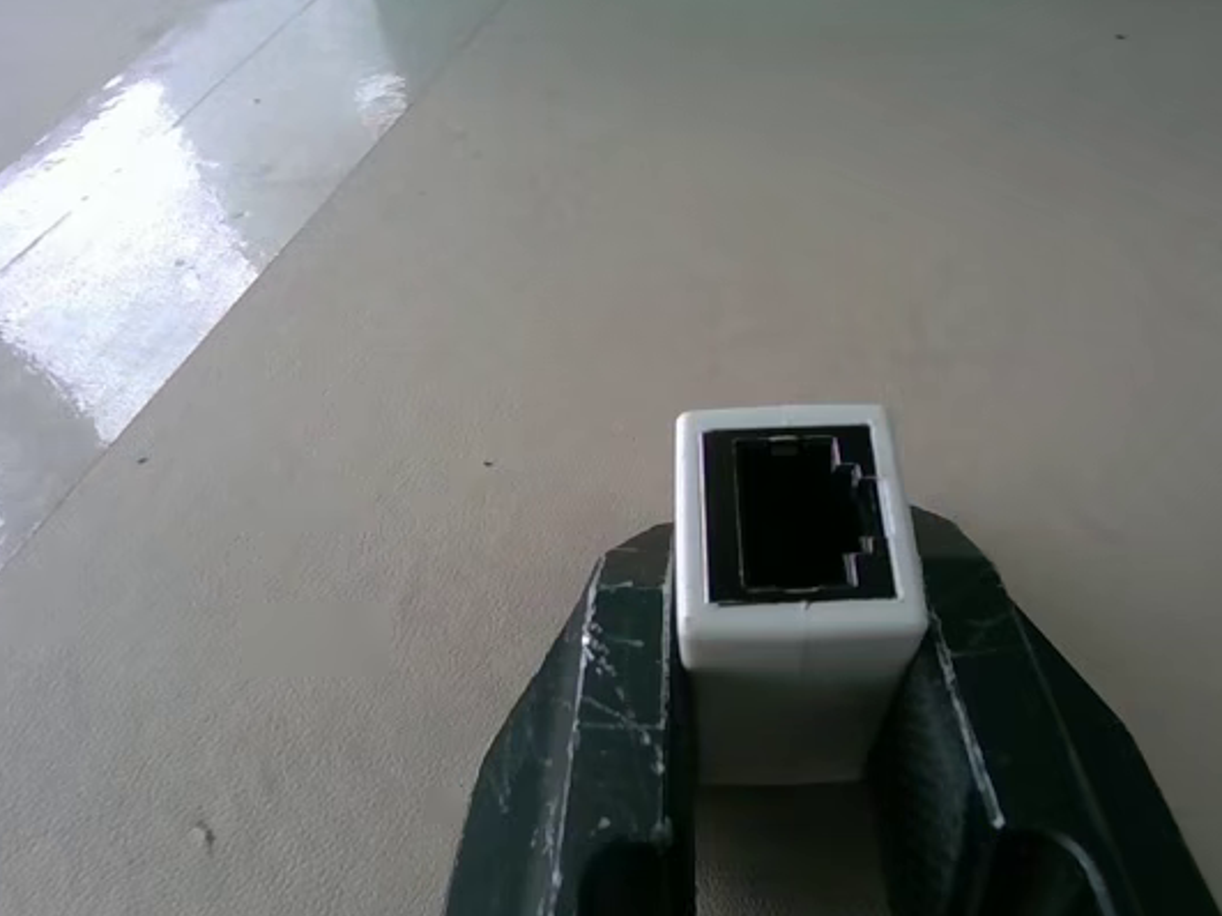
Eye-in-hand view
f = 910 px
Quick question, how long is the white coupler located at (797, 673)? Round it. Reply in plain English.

I'd put the white coupler located at (797, 673) at 0.03 meters.

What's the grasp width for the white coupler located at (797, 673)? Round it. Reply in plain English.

About 0.02 meters, judging by the image.

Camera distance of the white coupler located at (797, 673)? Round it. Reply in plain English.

About 0.07 meters.

